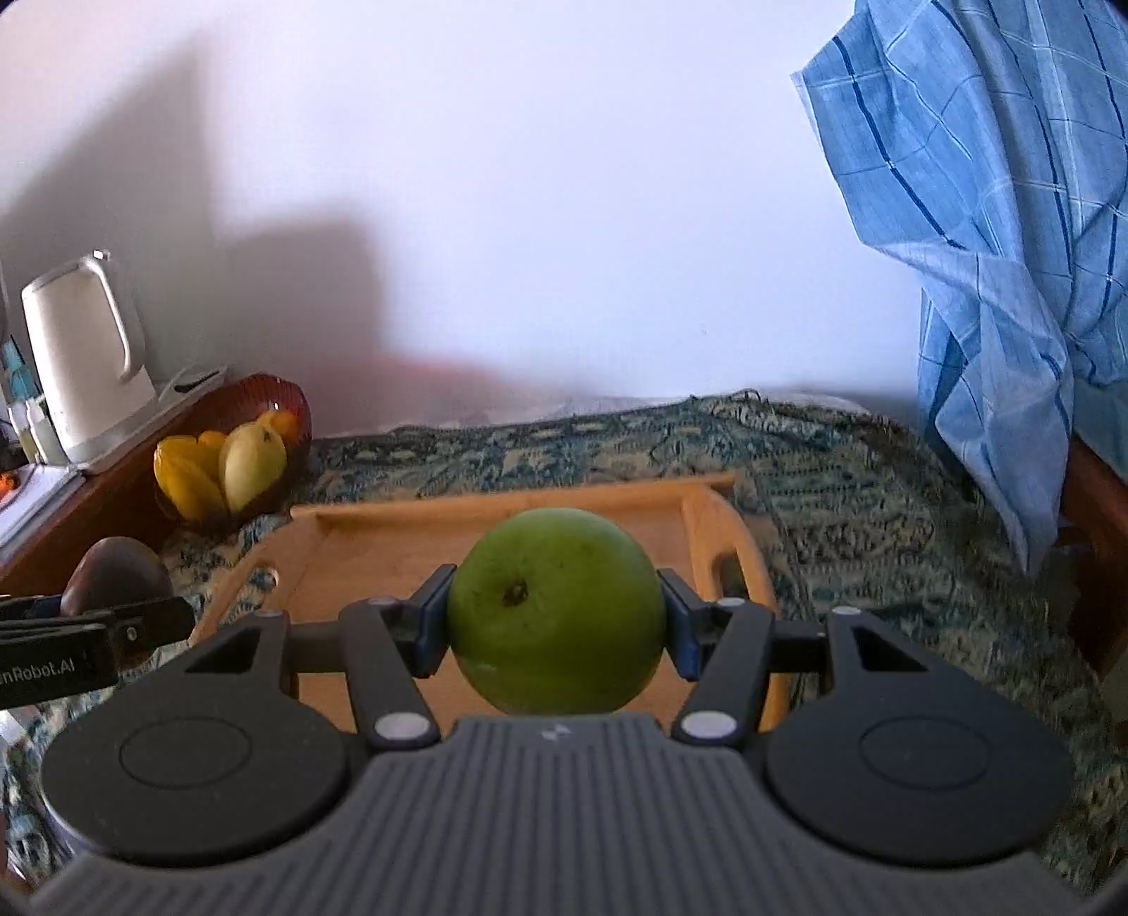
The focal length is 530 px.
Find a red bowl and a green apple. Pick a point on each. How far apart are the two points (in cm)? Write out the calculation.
Red bowl: at (240, 402), depth ≈ 57.7 cm
Green apple: at (554, 605), depth ≈ 10.4 cm
Offset in the image plane ≈ 40.9 cm
Depth offset = 57.7 - 10.4 = 47.3 cm
Total distance = √(offset in the image plane² + depth offset²) = √(40.9² + 47.3²) = 62.5 cm
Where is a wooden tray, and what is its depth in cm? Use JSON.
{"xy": [335, 558], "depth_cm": 39.7}
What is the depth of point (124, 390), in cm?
49.6
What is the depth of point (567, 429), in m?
0.58
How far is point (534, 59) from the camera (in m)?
0.48
